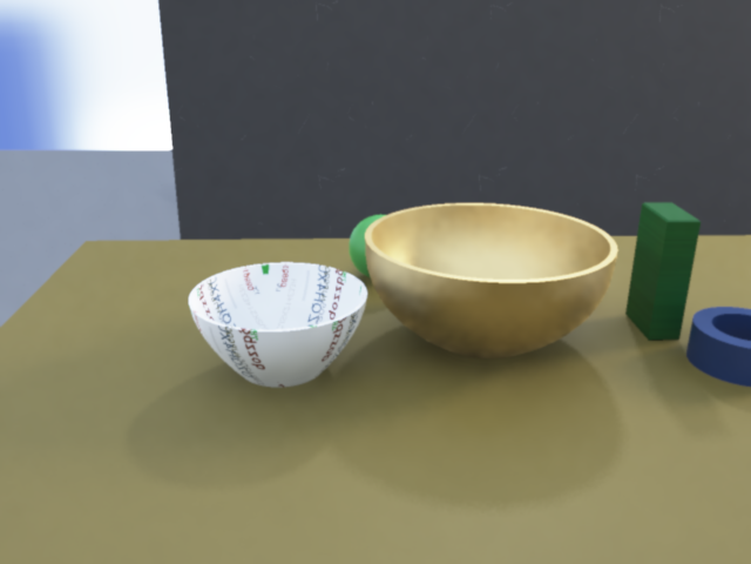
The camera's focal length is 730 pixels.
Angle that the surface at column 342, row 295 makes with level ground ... 69°
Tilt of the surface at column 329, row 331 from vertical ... 13°
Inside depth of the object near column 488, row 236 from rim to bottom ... 1.9 inches
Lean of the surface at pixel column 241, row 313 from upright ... 31°
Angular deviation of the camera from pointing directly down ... 68°
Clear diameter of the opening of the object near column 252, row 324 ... 3.1 inches
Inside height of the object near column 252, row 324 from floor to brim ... 1.4 inches
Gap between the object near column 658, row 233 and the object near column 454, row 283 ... 0.9 inches
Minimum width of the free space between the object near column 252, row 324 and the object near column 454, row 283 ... 0.2 inches
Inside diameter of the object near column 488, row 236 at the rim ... 4.6 inches
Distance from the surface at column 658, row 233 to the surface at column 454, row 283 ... 4.8 inches
